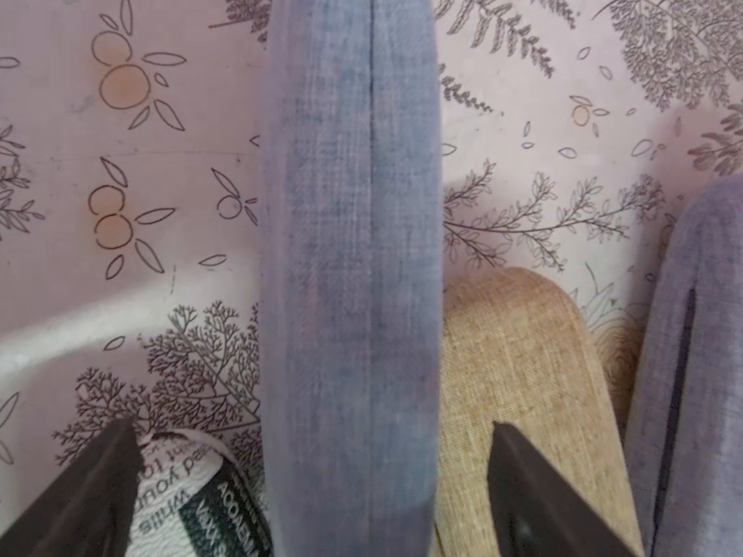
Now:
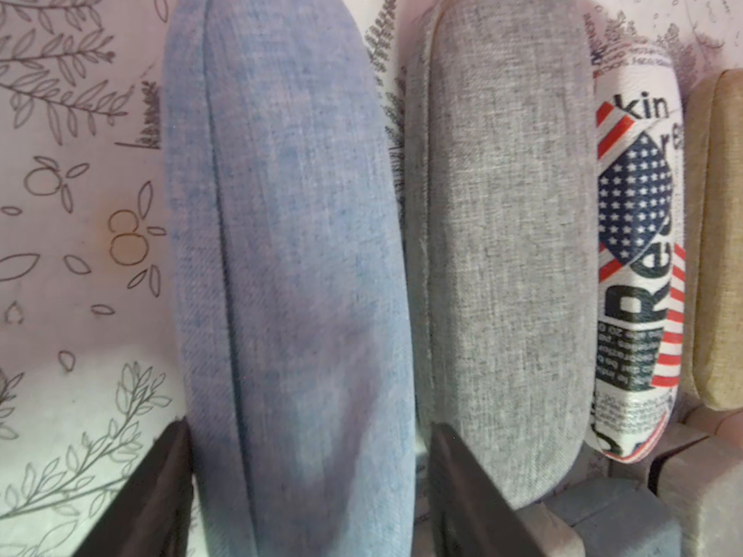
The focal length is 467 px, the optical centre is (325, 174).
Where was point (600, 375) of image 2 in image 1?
out of view
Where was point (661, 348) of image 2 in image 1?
out of view
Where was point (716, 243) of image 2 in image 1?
out of view
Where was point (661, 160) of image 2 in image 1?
out of view
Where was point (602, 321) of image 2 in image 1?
out of view
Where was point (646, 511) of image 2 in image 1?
out of view
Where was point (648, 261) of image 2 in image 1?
out of view
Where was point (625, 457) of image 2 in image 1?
out of view
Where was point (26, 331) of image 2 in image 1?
out of view
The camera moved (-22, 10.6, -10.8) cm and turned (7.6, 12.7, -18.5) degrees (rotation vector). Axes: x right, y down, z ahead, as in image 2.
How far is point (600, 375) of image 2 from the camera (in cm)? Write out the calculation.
Match in image 1: out of view, so can't triangulate
Depth ~ 18.1 cm
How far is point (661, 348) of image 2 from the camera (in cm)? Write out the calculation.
Match in image 1: out of view, so can't triangulate
Depth ~ 17.5 cm
